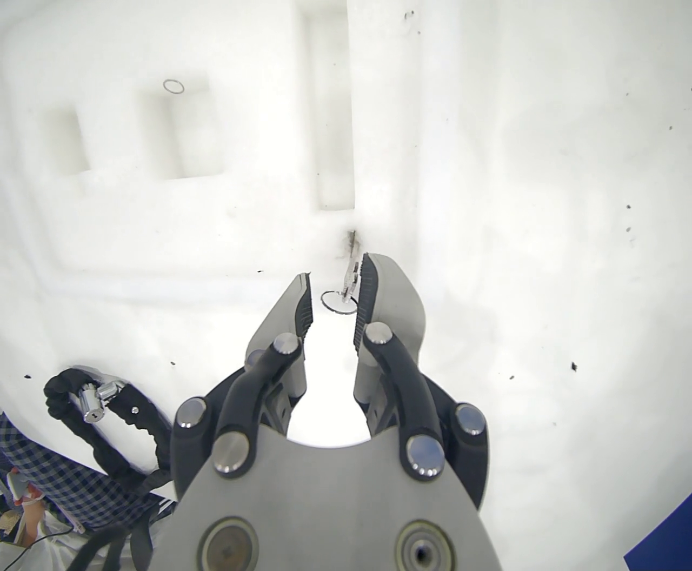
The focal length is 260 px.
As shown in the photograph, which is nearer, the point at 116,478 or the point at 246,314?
the point at 246,314

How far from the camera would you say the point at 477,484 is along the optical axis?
0.060 metres

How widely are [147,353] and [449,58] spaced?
0.338 metres

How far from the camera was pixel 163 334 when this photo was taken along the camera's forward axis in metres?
0.249

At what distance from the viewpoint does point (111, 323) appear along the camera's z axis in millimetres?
259

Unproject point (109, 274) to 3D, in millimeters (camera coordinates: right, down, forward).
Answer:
(-168, -1, 186)

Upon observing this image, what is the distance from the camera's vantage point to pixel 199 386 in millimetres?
266

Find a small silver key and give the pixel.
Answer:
(351,268)

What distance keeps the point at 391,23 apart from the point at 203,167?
0.386ft

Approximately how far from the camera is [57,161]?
0.162 meters

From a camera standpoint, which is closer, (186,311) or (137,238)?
(137,238)

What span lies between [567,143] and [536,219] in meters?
0.044

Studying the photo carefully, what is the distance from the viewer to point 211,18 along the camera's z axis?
11.6cm

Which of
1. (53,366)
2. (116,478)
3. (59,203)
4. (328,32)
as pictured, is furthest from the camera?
(116,478)

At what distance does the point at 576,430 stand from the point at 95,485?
86.9 cm

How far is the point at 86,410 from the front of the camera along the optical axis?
254mm

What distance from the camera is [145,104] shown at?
138mm

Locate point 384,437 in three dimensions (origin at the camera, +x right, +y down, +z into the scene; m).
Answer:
(0.012, 0.040, 0.064)

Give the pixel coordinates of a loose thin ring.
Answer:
[173,87]
